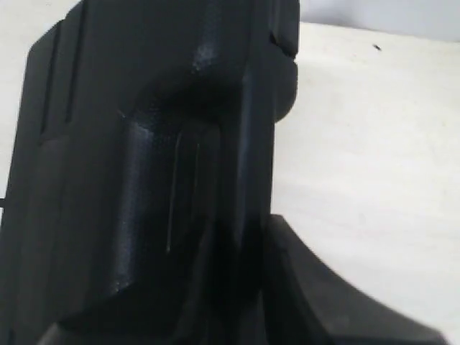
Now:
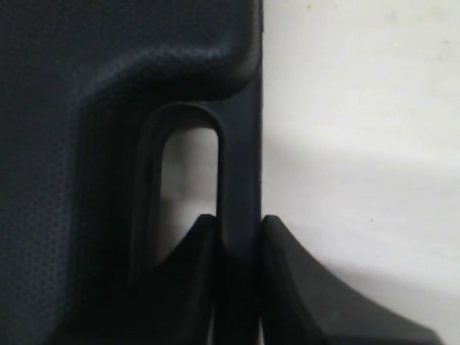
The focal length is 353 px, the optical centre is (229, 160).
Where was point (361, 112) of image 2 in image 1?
[293, 128]
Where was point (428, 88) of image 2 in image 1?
[327, 115]
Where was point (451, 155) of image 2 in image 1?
[339, 150]
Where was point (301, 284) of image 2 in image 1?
on the gripper
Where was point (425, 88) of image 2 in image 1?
[326, 116]
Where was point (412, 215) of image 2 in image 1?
[319, 181]
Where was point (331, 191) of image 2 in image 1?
[277, 170]
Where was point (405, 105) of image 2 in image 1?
[315, 124]
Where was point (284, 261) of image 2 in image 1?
on the gripper
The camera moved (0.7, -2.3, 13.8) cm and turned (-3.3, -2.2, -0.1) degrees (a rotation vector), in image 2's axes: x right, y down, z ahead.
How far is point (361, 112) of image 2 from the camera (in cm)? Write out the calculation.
In image 1: (293, 128)
Lens distortion: small
Corrected for the turn = (293, 128) rotated by (3.3, 2.2, 0.1) degrees = (308, 107)
Shift in x = 308 − 361 = -53 px
Pixels from centre = 308 − 229 = 79 px
Depth = (focal length × move right − pixels from centre × move ahead) ÷ shift = (353 × 0.7 − 79 × 13.8) ÷ (-53) = (247.1 − 1090.2) ÷ (-53) = -843.1 ÷ (-53) = 15.9 cm
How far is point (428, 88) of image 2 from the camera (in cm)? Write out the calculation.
In image 1: (327, 115)
Lens distortion: small
Corrected for the turn = (327, 115) rotated by (3.3, 2.2, 0.1) degrees = (343, 94)
Shift in x = 343 − 428 = -85 px
Pixels from centre = 343 − 229 = 114 px
Depth = (focal length × move right − pixels from centre × move ahead) ÷ shift = (353 × 0.7 − 114 × 13.8) ÷ (-85) = (247.1 − 1573.2) ÷ (-85) = -1326.1 ÷ (-85) = 15.6 cm
